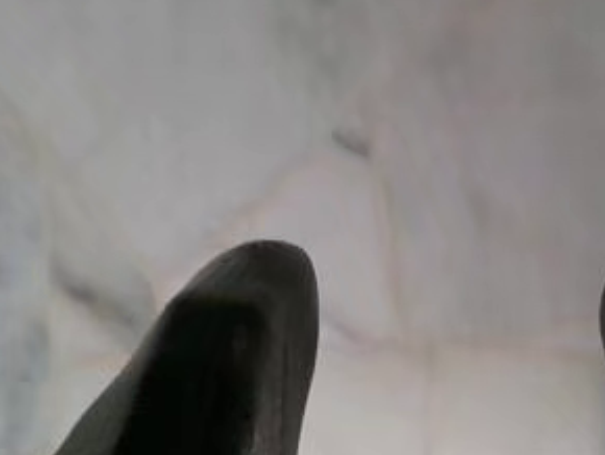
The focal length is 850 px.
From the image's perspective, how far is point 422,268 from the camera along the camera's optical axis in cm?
66.0

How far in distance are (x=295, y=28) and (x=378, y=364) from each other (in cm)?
27.5

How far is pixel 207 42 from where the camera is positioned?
0.698m

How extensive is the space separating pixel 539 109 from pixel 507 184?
62mm

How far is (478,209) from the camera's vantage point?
0.645 metres

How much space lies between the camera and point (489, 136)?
640mm

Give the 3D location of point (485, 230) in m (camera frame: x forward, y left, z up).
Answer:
(0.645, -0.141, -0.003)

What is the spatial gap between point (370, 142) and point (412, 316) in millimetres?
140

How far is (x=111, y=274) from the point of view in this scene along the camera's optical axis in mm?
734

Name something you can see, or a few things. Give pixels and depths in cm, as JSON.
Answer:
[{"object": "pale marble floor", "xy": [420, 69], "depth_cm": 65.1}]

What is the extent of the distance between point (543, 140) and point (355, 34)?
168 millimetres

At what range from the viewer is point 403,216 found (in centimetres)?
66.2

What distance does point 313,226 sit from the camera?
682 millimetres

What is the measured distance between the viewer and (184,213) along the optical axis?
71.2 centimetres

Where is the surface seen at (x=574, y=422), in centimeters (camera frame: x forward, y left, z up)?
(63.4, -20.9, -15.1)
